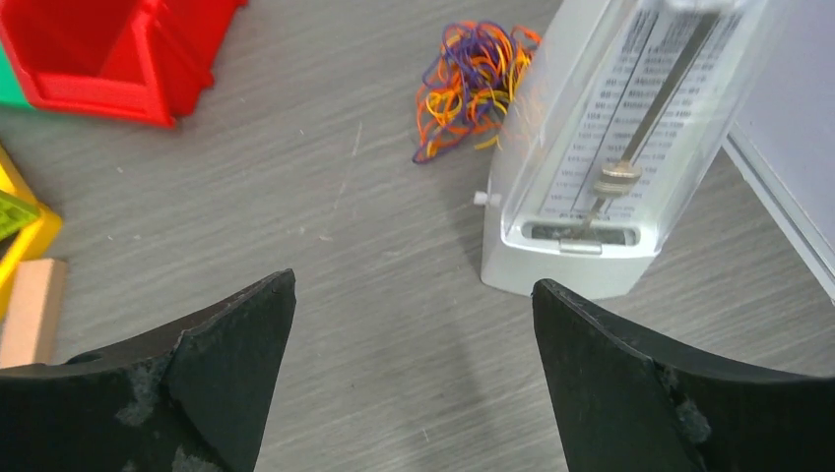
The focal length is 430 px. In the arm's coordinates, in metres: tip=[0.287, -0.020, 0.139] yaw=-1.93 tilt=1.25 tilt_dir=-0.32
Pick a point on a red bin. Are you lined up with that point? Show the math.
Red bin: at (98, 60)
Where the gripper would land, going straight down: (440, 337)
Offset right in the image ≈ -0.291 m
Offset up in the image ≈ 0.234 m
Image right, in the arm's axes = (cos(yaw), sin(yaw)) = (cos(-1.93), sin(-1.93)) = (-0.352, -0.936)
Image up, in the arm's axes = (-sin(yaw), cos(yaw)) = (0.936, -0.352)
Move = offset right × image right + offset up × image up = -0.291 × (-0.352, -0.936) + 0.234 × (0.936, -0.352) = (0.321, 0.190) m
Goal = tip + move = (0.287, -0.020) + (0.321, 0.190) = (0.608, 0.170) m
Distance to move = √(0.321² + 0.190²) = 0.373 m
Lined up (within 0.02 m)? 0.373 ≥ 0.02, so no
